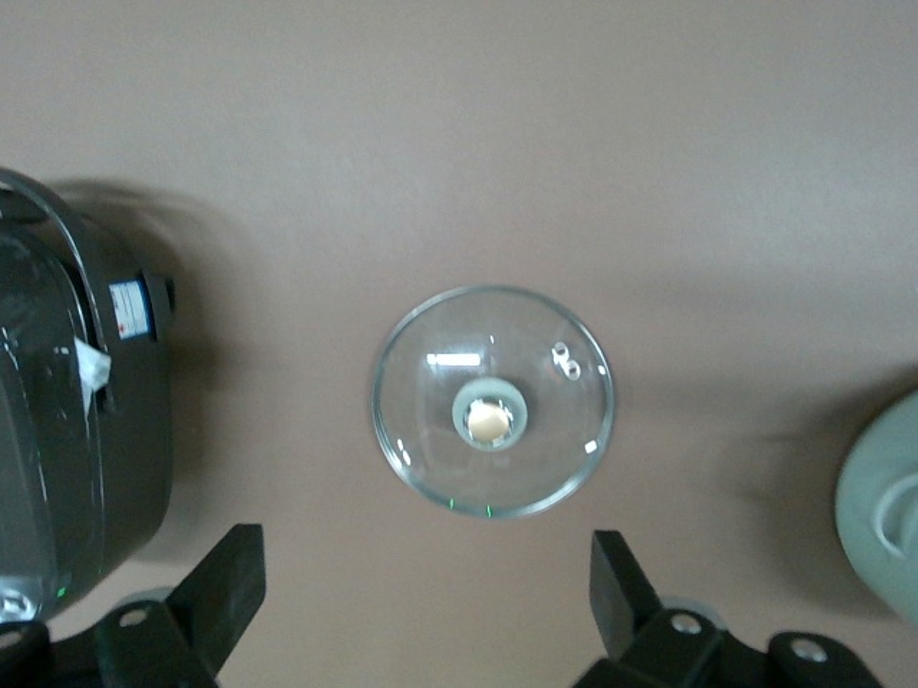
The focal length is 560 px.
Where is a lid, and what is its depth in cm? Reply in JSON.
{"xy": [495, 400], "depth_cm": 52.2}
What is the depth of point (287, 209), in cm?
53.7
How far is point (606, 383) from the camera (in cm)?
54.3
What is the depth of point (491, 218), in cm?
52.3
